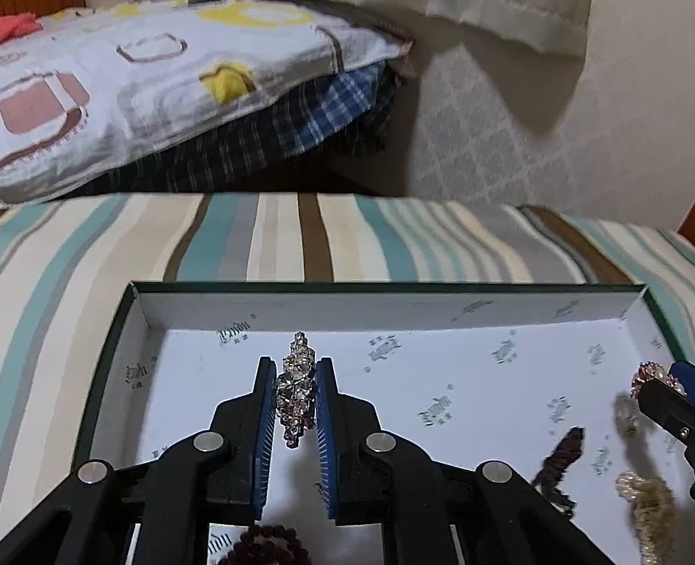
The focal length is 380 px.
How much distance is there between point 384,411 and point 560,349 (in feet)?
0.404

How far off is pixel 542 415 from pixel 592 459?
0.044 meters

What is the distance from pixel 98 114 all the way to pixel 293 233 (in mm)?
346

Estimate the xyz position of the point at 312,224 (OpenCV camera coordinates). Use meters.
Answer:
(-0.025, -0.041, 0.265)

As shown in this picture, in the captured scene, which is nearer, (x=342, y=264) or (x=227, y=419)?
(x=227, y=419)

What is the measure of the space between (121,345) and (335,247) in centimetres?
14.0

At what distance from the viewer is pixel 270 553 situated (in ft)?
0.364

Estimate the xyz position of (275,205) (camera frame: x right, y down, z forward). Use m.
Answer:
(-0.057, -0.062, 0.293)

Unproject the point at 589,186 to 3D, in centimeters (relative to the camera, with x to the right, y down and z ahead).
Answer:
(52.1, -19.5, 65.9)

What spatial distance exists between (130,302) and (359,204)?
0.682 feet

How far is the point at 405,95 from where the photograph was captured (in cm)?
81.3

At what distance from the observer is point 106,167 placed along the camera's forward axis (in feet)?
1.198

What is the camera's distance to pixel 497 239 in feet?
0.926

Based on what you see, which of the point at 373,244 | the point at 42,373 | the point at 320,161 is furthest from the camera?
the point at 320,161

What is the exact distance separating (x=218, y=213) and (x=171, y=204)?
0.153 feet

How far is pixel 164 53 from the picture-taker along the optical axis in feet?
1.505

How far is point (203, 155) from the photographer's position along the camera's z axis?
1.759 ft

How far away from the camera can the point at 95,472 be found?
0.189ft

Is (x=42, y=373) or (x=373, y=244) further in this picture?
(x=373, y=244)

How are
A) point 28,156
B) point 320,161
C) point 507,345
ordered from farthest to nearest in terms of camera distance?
1. point 320,161
2. point 28,156
3. point 507,345

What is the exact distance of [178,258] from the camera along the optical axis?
0.689 ft

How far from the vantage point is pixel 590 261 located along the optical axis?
0.884 ft

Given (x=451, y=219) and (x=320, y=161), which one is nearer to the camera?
(x=451, y=219)
